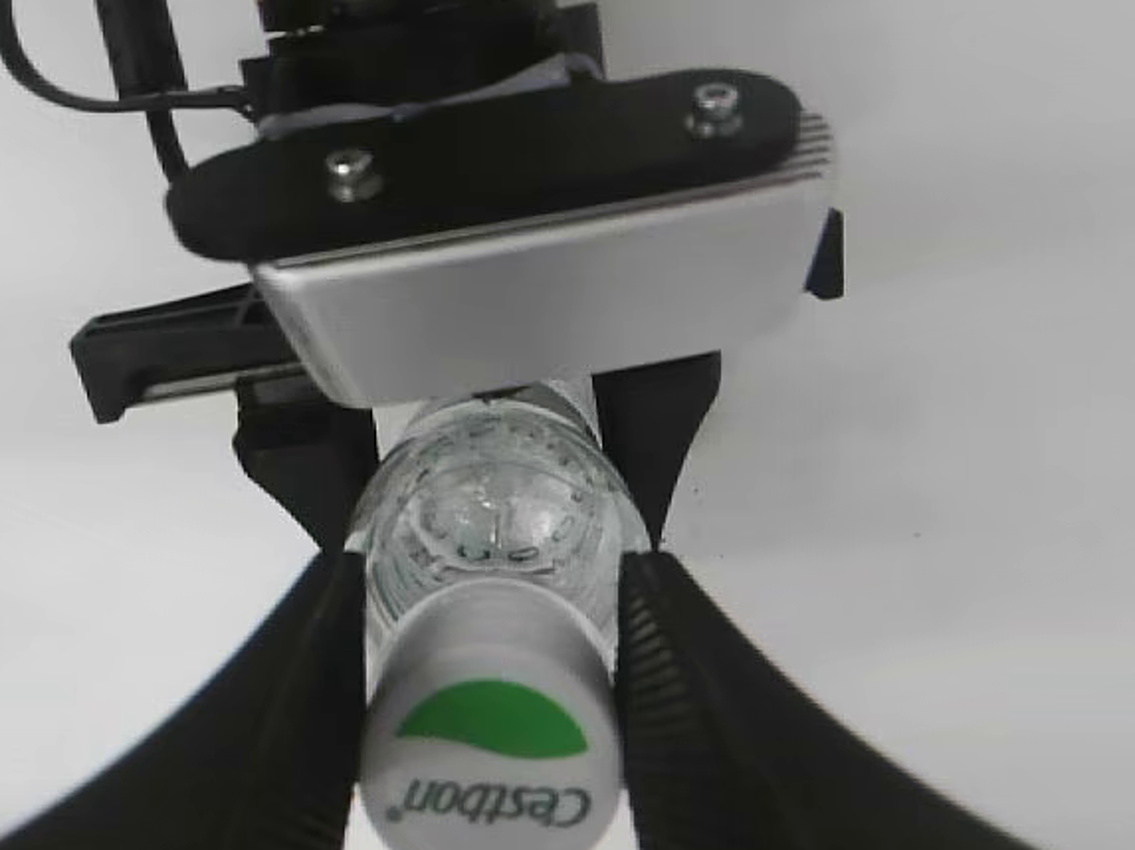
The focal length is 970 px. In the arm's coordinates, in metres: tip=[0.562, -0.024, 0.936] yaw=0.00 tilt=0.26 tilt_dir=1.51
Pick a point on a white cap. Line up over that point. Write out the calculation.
White cap: at (486, 767)
Where the gripper would land: (496, 627)
Error right in the picture ≈ -0.002 m
Error up in the picture ≈ -0.010 m
Picture right, in the arm's axes = (cos(yaw), sin(yaw)) = (cos(0.00), sin(0.00)) = (1.000, 0.000)
Picture up, in the arm's axes = (-sin(yaw), cos(yaw)) = (0.000, 1.000)
Move = error right × picture right + error up × picture up = -0.002 × (1.000, 0.000) + (-0.010) × (0.000, 1.000) = (-0.002, -0.010) m
Target = tip + move = (0.562, -0.024) + (-0.002, -0.010) = (0.560, -0.034) m
Length of the move = √((-0.002)² + (-0.010)²) = 0.010 m
Already lined up (within 0.02 m)? 0.010 < 0.02, so yes
